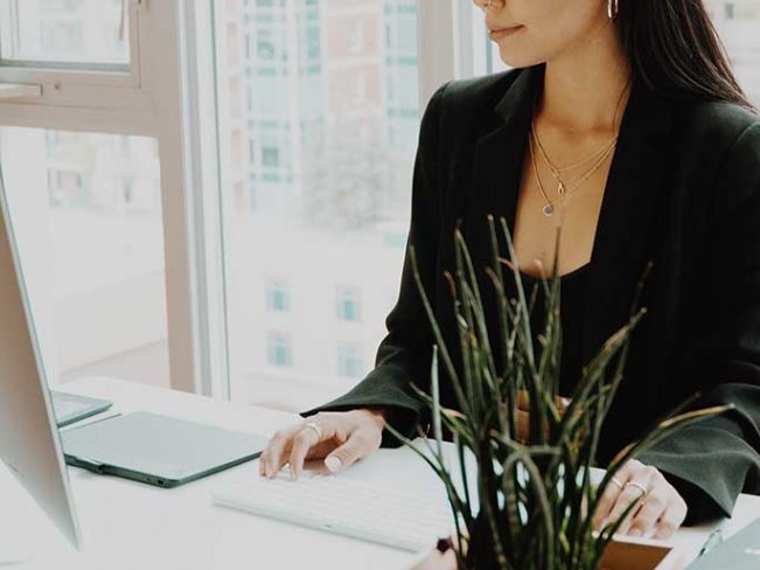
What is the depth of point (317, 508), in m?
1.544
